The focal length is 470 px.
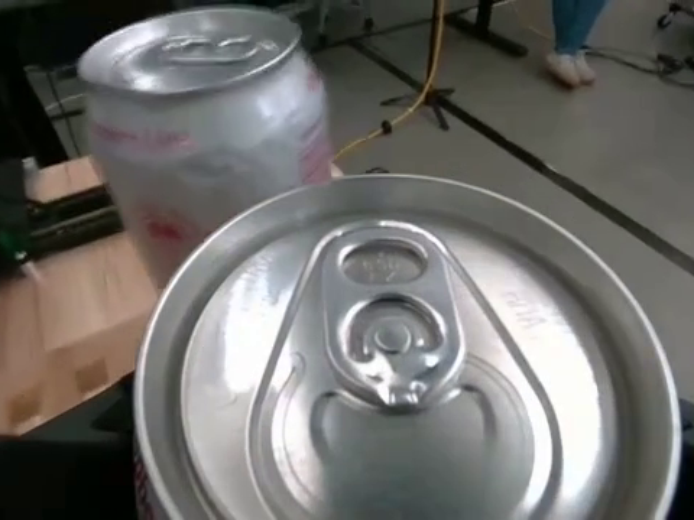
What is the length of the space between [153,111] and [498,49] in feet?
10.361

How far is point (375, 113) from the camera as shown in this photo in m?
2.362

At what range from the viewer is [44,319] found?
0.423 meters

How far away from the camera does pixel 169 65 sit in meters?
0.108

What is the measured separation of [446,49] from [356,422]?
10.325ft

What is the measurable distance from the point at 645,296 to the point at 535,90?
1.398 metres

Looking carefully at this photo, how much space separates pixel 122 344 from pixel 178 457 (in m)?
0.388

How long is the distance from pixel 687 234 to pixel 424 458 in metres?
2.023

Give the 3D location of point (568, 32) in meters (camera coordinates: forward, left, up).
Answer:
(2.314, -1.087, 1.118)

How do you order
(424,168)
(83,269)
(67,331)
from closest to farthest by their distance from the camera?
(67,331) → (83,269) → (424,168)

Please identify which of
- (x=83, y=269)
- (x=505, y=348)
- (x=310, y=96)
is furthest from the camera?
(x=83, y=269)

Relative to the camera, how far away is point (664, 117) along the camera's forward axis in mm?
2250

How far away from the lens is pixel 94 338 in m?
0.406

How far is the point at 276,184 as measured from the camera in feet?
0.362

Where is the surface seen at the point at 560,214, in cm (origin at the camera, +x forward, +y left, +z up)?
(178.6, -80.2, 17.2)

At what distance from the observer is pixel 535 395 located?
0.065 meters

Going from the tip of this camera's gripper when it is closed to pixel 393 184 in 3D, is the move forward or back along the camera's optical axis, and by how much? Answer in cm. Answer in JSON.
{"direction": "back", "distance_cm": 2.7}

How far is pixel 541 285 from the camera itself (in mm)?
77

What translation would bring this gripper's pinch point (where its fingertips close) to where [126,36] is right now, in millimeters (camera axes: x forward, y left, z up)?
(8, 63, 76)

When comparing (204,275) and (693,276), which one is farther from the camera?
(693,276)

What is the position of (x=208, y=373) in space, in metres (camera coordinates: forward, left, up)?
(0.067, 0.020, -0.016)

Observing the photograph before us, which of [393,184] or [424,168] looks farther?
[424,168]

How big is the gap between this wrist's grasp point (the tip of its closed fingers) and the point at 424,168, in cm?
198.1

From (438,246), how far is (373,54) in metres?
3.049

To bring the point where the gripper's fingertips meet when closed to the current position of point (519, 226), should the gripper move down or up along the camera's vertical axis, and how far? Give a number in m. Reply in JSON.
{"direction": "up", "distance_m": 0.024}

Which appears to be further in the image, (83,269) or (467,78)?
(467,78)

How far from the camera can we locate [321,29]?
2.986 metres
